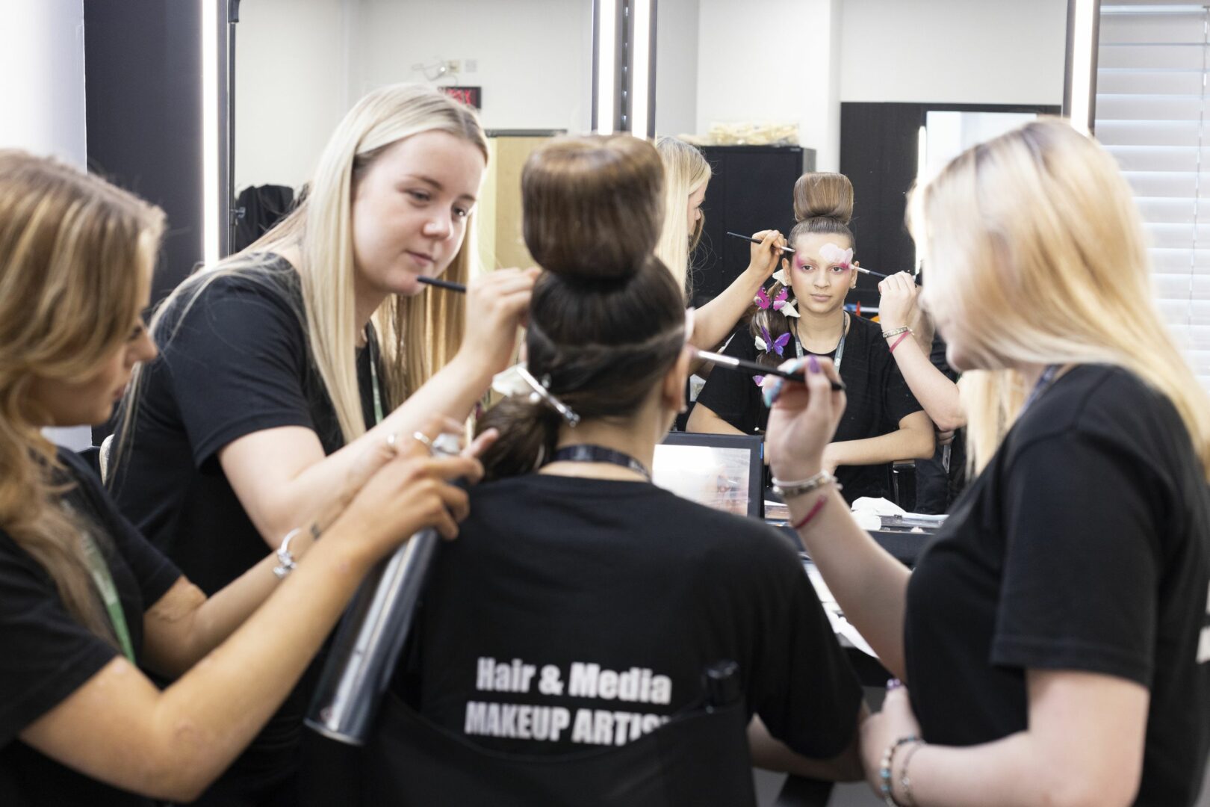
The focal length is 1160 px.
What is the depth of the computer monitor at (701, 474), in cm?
202.5
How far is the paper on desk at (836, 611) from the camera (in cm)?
164.2
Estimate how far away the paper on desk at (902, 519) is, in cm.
215.2
